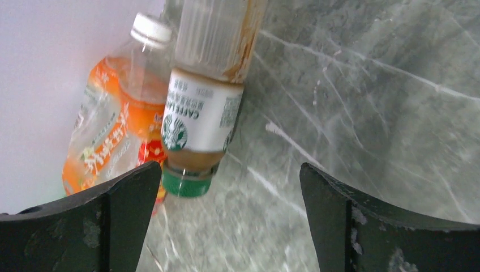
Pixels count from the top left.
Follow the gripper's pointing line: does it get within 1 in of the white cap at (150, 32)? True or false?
False
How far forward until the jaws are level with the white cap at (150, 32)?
10 cm.
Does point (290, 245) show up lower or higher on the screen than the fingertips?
Lower.
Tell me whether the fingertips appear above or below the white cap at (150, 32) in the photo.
Below.
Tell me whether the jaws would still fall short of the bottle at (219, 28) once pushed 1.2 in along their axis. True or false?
True
